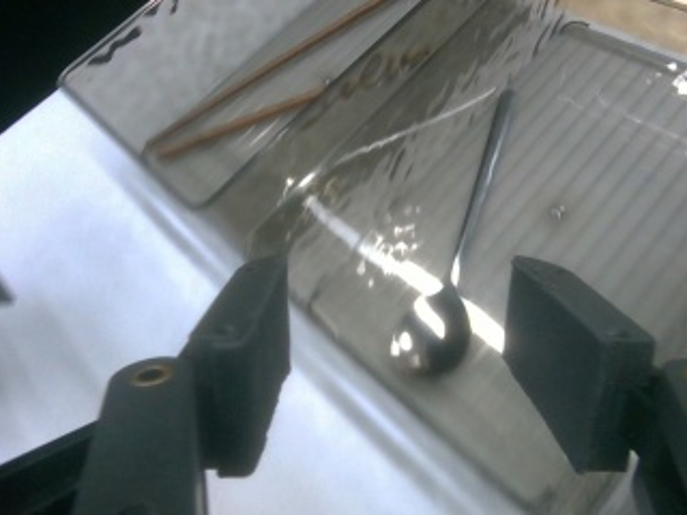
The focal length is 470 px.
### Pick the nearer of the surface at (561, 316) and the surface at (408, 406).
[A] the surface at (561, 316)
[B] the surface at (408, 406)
A

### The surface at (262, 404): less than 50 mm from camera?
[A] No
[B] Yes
A

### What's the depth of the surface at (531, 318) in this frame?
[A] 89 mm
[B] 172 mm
A

